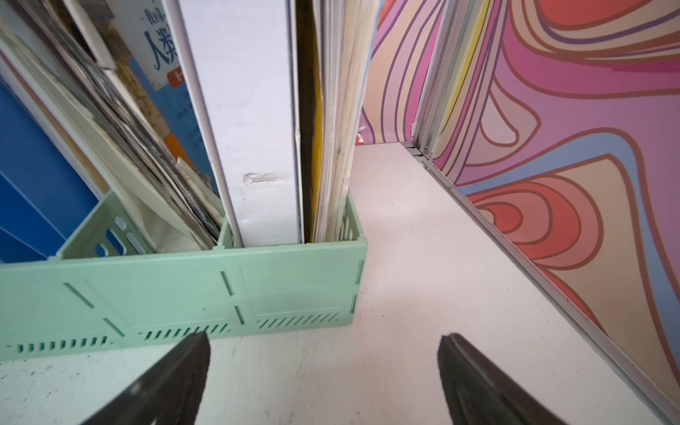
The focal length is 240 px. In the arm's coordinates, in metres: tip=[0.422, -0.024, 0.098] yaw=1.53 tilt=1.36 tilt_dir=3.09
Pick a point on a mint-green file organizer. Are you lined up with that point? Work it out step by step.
Mint-green file organizer: at (79, 303)
Going straight down, the gripper lands at: (322, 414)
Offset right in the picture ≈ -0.146 m
Offset up in the picture ≈ 0.033 m
Picture right, in the arm's axes = (cos(yaw), sin(yaw)) = (cos(1.53), sin(1.53)) = (0.041, 0.999)
Picture up, in the arm's axes = (-sin(yaw), cos(yaw)) = (-0.999, 0.041)
Move = offset right · picture right + offset up · picture up = -0.146 · (0.041, 0.999) + 0.033 · (-0.999, 0.041) = (-0.039, -0.145) m
Goal = tip + move = (0.422, -0.024) + (-0.039, -0.145) = (0.383, -0.169) m
Distance to move = √((-0.039)² + (-0.145)²) = 0.150 m
Lined up (within 0.02 m)? 0.150 ≥ 0.02, so no
